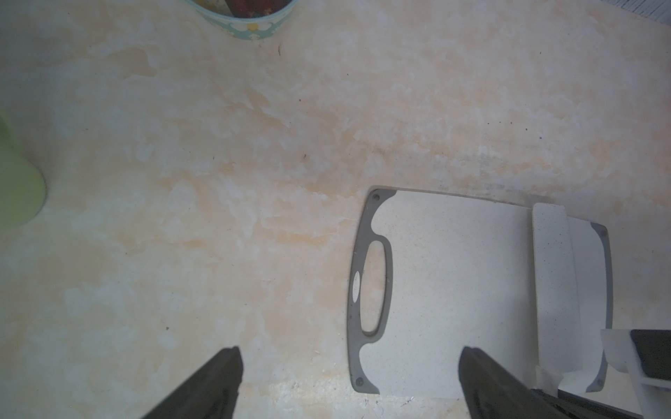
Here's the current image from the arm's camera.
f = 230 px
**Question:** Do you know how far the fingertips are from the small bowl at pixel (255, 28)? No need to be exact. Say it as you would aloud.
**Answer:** Twenty-three centimetres.

